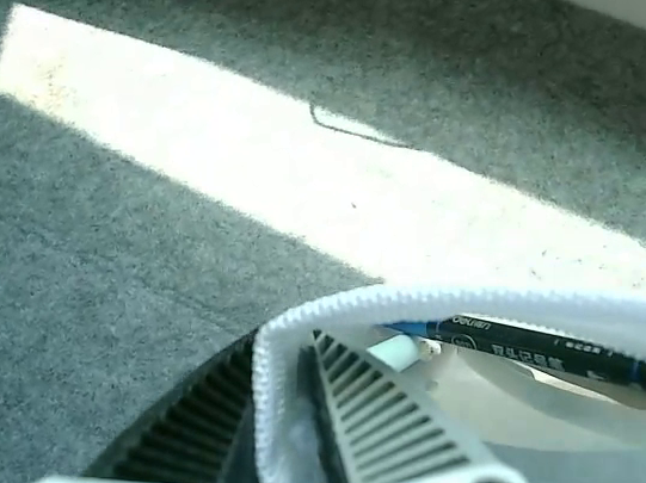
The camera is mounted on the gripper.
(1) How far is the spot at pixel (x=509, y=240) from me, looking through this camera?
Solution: 31.5 cm
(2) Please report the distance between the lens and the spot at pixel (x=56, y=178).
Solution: 30.4 cm
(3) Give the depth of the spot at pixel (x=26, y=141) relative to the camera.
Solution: 31.0 cm
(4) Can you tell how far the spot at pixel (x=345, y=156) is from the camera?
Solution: 32.4 cm
